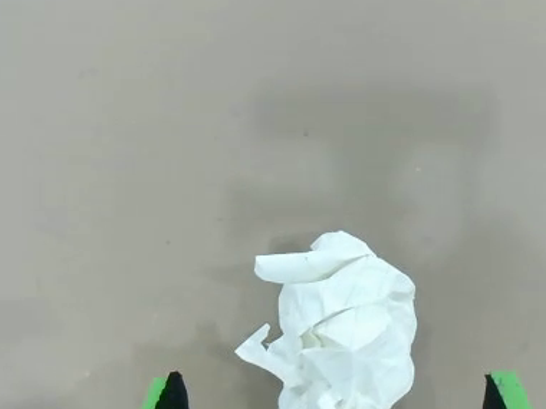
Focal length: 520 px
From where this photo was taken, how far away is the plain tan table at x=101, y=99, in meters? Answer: Approx. 0.183 m.
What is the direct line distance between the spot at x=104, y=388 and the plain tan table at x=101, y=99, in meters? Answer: Approx. 0.107 m.
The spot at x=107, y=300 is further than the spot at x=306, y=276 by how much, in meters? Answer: Approx. 0.040 m.
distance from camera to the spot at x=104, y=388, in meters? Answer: Approx. 0.185 m.
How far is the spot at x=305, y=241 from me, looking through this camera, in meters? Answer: Approx. 0.172 m.
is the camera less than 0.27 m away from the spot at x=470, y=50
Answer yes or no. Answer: Yes.
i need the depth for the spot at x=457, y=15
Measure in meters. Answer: Approx. 0.163 m.
